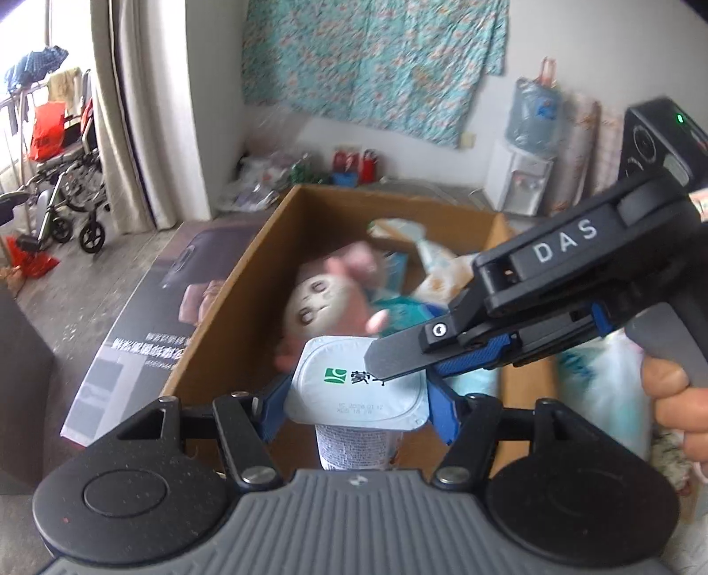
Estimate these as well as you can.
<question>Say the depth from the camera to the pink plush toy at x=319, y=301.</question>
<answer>32.0 centimeters</answer>
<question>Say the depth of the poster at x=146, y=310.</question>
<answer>47.2 centimeters</answer>
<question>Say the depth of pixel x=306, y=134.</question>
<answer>172.2 centimeters</answer>
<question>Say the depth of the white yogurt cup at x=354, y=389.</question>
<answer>13.4 centimeters</answer>
